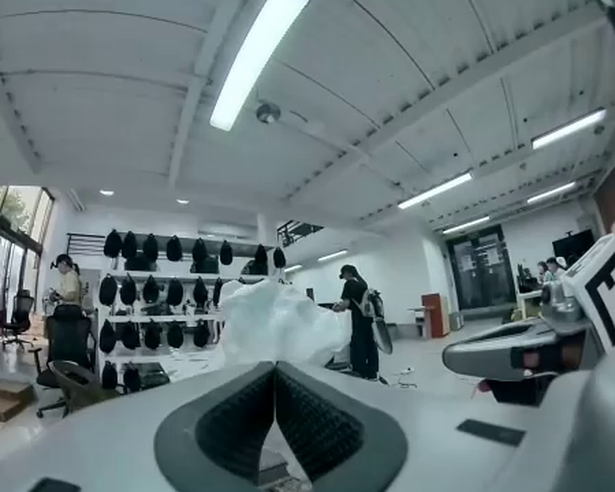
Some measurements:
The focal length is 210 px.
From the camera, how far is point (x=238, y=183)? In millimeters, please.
I'd estimate 2909 millimeters.
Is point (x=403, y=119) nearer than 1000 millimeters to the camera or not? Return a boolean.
false
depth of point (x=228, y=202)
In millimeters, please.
Point (x=228, y=202) sits about 2892 millimeters away.
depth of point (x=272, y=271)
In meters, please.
I'd say 2.650 meters.
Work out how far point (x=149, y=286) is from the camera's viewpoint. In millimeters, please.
Its depth is about 1485 millimeters.
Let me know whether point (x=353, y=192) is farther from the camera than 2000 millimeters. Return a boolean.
true
